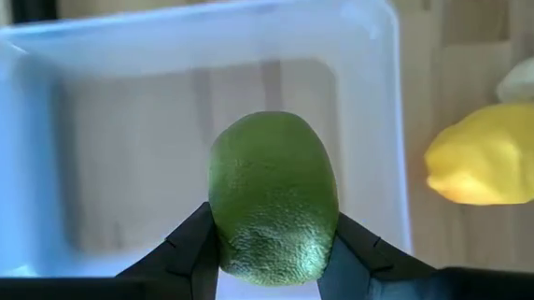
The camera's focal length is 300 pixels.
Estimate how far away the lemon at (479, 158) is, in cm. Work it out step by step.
Actual size: about 4.4 cm
Opposite edges: (479, 109), (479, 204)
Size in the image = 204 - 109 = 95 px
Depth = focal length * actual size / size in the image = 300 * 4.4 / 95 = 13.9 cm
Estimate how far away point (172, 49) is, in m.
0.18
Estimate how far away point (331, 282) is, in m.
0.08
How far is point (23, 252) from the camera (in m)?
0.15
